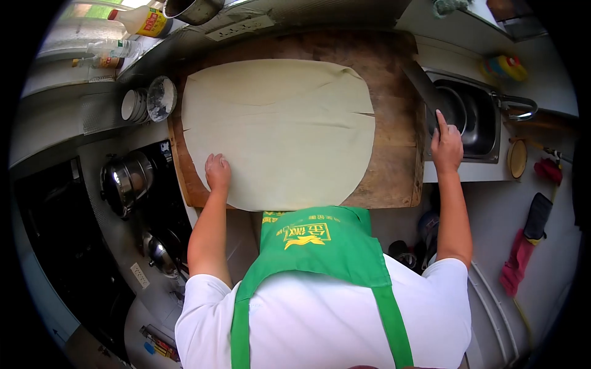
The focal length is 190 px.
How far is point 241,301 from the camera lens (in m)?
0.215

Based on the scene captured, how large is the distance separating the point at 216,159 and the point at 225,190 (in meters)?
0.135

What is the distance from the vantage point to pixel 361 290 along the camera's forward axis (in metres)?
0.210

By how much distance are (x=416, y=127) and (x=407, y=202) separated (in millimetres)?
264

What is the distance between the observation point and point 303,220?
0.426 meters

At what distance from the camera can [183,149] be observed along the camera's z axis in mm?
680

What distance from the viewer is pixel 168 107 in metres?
0.602

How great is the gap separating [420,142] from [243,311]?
0.637m

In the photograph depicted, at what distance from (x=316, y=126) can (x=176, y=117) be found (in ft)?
1.876

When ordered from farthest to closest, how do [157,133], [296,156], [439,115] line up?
1. [157,133]
2. [296,156]
3. [439,115]

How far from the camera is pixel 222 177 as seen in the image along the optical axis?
0.551m

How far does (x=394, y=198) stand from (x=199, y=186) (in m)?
0.770

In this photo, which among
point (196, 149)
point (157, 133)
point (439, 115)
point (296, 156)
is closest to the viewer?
point (439, 115)

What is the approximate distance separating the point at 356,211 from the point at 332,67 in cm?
43.9

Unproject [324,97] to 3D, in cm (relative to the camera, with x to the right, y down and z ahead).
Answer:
(7.4, -24.9, 51.1)

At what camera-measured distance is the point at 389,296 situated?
196 millimetres

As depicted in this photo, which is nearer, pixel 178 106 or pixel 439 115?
pixel 439 115

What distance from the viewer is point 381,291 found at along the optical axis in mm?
205

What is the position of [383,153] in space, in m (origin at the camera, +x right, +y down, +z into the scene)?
(0.268, -0.092, 0.553)

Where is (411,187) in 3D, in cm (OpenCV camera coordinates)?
(39.4, 1.6, 57.7)

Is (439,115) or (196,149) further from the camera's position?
(196,149)

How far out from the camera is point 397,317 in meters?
0.164
